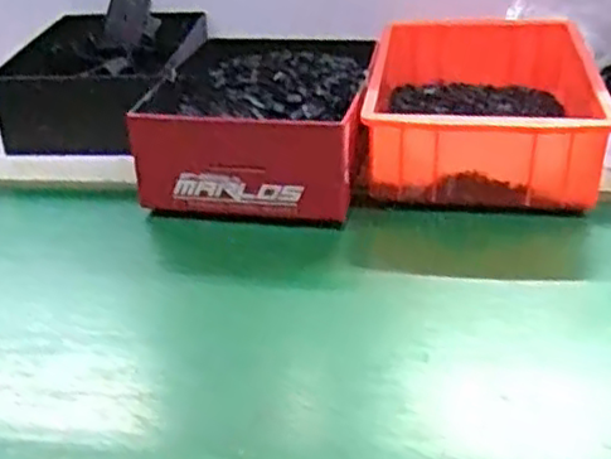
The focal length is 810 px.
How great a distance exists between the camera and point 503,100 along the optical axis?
84.3cm

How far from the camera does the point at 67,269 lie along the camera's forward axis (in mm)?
648

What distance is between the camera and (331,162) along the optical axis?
66.6 cm

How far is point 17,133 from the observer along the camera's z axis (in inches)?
33.68

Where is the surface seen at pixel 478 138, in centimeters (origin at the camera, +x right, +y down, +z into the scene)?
(14.3, -7.6, 67.8)

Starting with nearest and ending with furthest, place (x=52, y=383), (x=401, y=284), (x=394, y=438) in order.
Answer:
(x=394, y=438), (x=52, y=383), (x=401, y=284)

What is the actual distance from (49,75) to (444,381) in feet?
1.85

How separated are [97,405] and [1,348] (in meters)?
0.10

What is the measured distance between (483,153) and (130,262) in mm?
305

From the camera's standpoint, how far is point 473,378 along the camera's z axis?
532 millimetres

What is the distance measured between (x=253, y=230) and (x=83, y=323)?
0.18 metres

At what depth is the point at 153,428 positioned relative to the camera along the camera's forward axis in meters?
0.51

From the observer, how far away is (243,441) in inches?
19.33

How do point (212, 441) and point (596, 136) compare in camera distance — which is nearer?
point (212, 441)

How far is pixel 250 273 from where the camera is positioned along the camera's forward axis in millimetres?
654

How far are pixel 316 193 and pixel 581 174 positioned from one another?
0.710 ft

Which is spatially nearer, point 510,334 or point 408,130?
point 510,334

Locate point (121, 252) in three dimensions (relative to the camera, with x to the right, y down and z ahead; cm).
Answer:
(-15.4, 1.9, 67.5)

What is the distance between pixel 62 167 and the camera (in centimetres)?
82.5

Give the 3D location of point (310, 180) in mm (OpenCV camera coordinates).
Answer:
(4, -40, 675)

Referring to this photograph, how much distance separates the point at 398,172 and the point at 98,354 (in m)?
0.29

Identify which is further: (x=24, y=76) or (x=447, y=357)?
(x=24, y=76)

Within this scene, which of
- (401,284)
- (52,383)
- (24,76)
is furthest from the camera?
(24,76)
